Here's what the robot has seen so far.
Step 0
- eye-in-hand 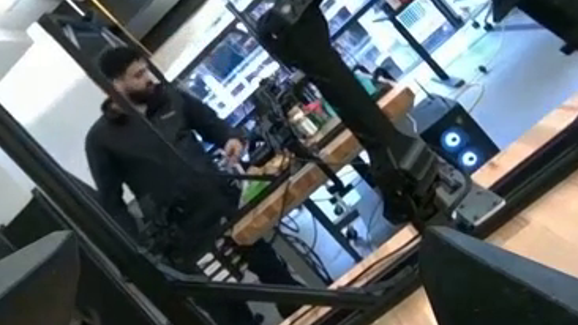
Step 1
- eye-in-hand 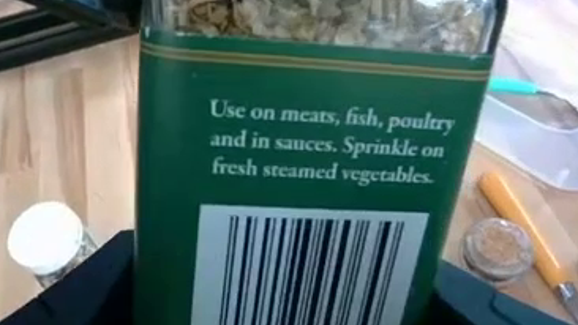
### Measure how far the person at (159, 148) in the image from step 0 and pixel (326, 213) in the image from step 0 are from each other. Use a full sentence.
Pixel (326, 213) in the image from step 0 lies at a distance from the person at (159, 148) in the image from step 0 of about 3.4 feet.

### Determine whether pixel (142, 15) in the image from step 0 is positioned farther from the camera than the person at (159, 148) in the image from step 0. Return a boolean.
true

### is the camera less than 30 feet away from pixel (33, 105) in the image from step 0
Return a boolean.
true

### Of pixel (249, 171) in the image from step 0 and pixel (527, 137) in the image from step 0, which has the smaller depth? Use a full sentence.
Between pixel (249, 171) in the image from step 0 and pixel (527, 137) in the image from step 0, the one closer to the camera is pixel (527, 137) in the image from step 0.

